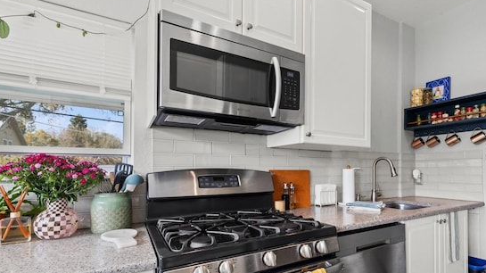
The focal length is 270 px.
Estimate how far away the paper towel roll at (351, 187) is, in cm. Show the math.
Edges: (351, 167), (347, 203)
True size ~ 30.4 cm
Size in the image = sqrt((351 - 347)**2 + (203 - 167)**2) = 36 px
Distance = focal length * true size / size in the image = 270 * 30.4 / 36 = 228.0 cm
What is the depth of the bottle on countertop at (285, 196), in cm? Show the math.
Edges: (285, 182), (285, 210)
True size ~ 20.7 cm
Size in the image = 210 - 182 = 28 px
Distance = focal length * true size / size in the image = 270 * 20.7 / 28 = 199.6 cm
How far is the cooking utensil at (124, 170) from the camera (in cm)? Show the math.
Edges: (114, 169), (133, 169)
True size ~ 10.3 cm
Size in the image = 133 - 114 = 19 px
Distance = focal length * true size / size in the image = 270 * 10.3 / 19 = 146.4 cm
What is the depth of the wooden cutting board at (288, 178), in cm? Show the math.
Edges: (273, 188), (310, 188)
True size ~ 29.0 cm
Size in the image = 310 - 273 = 37 px
Distance = focal length * true size / size in the image = 270 * 29.0 / 37 = 211.6 cm
